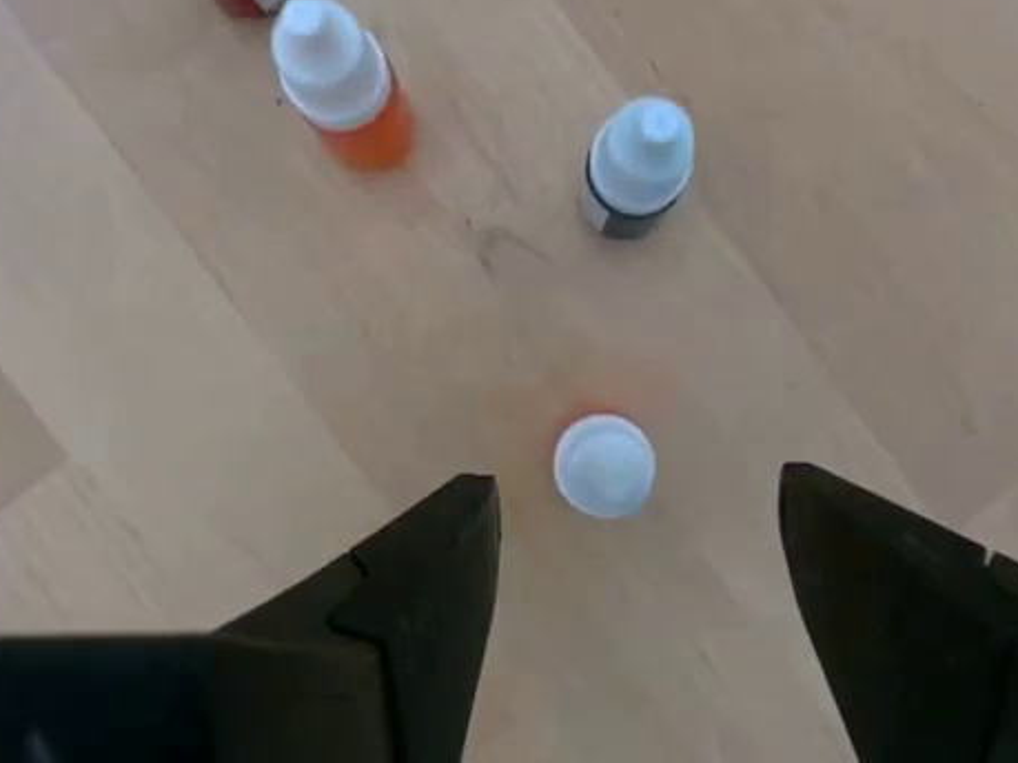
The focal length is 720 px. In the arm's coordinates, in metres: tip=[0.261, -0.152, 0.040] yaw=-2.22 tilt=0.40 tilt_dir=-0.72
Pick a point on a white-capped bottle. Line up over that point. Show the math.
White-capped bottle: at (604, 464)
Where the gripper would land: (642, 490)
Offset right in the image: about -0.006 m
Offset up in the image: about 0.004 m
Image right, in the arm's axes = (cos(yaw), sin(yaw)) = (cos(-2.22), sin(-2.22)) = (-0.605, -0.797)
Image up, in the arm's axes = (-sin(yaw), cos(yaw)) = (0.797, -0.605)
Move = offset right * image right + offset up * image up = -0.006 * (-0.605, -0.797) + 0.004 * (0.797, -0.605) = (0.007, 0.002) m
Goal = tip + move = (0.261, -0.152) + (0.007, 0.002) = (0.268, -0.150) m
Distance to move = sqrt(0.007^2 + 0.002^2) = 0.007 m
Lined up before moving (within 0.02 m)? 0.007 < 0.02, so yes
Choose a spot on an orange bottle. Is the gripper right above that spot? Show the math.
Orange bottle: at (342, 80)
Where the gripper would land: (642, 490)
Offset right in the image: about -0.048 m
Offset up in the image: about 0.064 m
Image right, in the arm's axes = (cos(yaw), sin(yaw)) = (cos(-2.22), sin(-2.22)) = (-0.605, -0.797)
Image up, in the arm's axes = (-sin(yaw), cos(yaw)) = (0.797, -0.605)
Move = offset right * image right + offset up * image up = -0.048 * (-0.605, -0.797) + 0.064 * (0.797, -0.605) = (0.080, 0.000) m
Goal = tip + move = (0.261, -0.152) + (0.080, 0.000) = (0.341, -0.152) m
Distance to move = sqrt(0.080^2 + 0.000^2) = 0.080 m
Lined up (within 0.02 m)? 0.080 >= 0.02, so no
